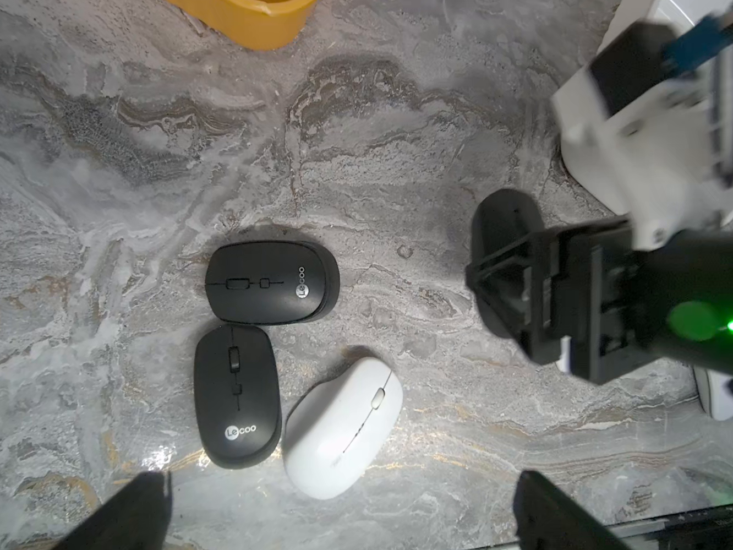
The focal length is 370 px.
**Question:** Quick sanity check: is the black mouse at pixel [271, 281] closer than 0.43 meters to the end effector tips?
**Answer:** Yes

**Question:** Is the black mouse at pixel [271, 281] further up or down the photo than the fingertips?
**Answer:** Up

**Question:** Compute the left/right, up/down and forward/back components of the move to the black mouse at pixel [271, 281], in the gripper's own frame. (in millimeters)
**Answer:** Left 51 millimeters, down 25 millimeters, forward 172 millimeters

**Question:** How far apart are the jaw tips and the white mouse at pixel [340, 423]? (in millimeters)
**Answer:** About 180 millimeters

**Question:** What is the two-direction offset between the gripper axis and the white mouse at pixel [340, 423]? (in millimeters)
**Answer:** Left 2 millimeters, down 117 millimeters

